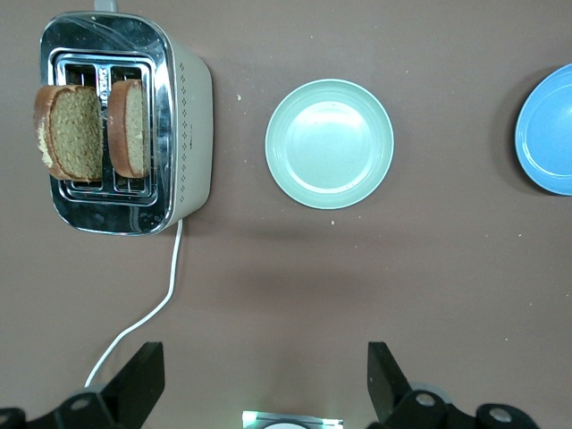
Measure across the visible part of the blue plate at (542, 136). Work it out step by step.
Physical span ≈ 15.8 cm
Edge pixels: (543, 80), (543, 187)
Span in the image = 187 - 80 = 107 px
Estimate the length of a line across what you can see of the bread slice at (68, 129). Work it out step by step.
Physical span ≈ 9.9 cm
Edge pixels: (68, 85), (68, 179)
Span in the image = 179 - 85 = 94 px
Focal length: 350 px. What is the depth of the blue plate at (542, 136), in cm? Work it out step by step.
Depth = focal length * physical span / span in the image = 350 * 15.8 / 107 = 51.7 cm
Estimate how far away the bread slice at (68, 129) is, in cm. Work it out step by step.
Depth = focal length * physical span / span in the image = 350 * 9.9 / 94 = 36.9 cm
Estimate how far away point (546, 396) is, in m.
0.63
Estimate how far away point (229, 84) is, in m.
0.55
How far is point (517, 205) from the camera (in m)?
0.56
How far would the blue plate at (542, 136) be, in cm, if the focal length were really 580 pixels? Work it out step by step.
Depth = focal length * physical span / span in the image = 580 * 15.8 / 107 = 85.6 cm
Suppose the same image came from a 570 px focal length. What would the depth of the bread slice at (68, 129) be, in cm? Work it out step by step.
Depth = focal length * physical span / span in the image = 570 * 9.9 / 94 = 60.0 cm
